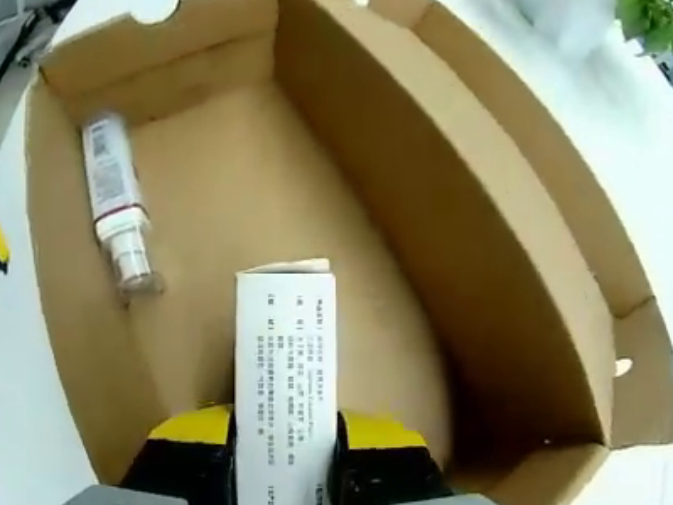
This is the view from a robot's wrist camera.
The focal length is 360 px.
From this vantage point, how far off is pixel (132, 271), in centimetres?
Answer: 15.4 centimetres.
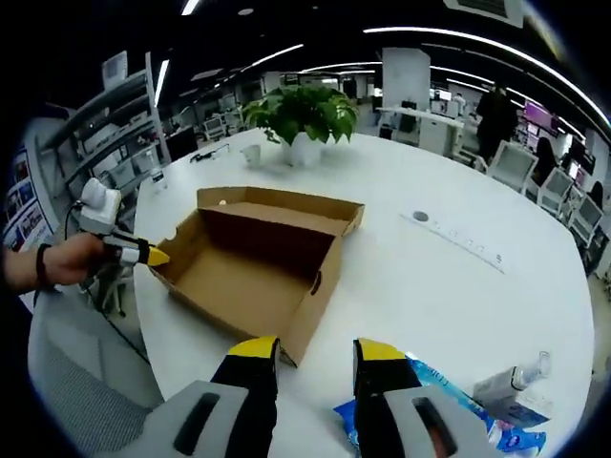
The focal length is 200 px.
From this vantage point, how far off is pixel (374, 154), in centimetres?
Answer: 74.0 centimetres.
